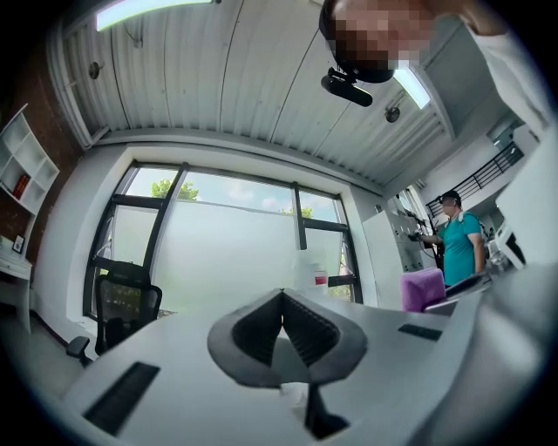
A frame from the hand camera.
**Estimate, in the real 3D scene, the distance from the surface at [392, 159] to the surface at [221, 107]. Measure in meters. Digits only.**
2.81

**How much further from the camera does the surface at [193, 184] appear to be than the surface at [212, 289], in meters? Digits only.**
0.43

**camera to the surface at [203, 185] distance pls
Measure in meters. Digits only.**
1.62

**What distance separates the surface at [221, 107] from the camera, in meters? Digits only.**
1.19

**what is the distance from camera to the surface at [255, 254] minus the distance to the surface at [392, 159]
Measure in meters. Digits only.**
-0.33

